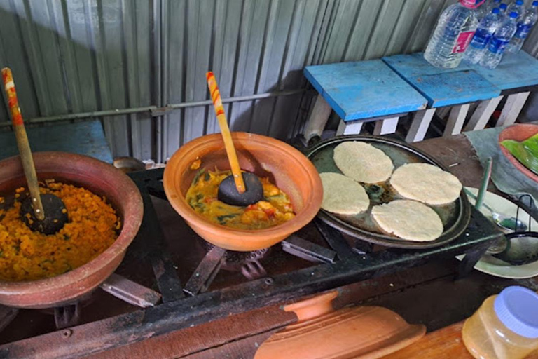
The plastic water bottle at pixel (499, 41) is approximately 0.06 m in width.
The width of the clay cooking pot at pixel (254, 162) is 0.31 m.
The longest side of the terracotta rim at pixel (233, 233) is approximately 0.29 m.
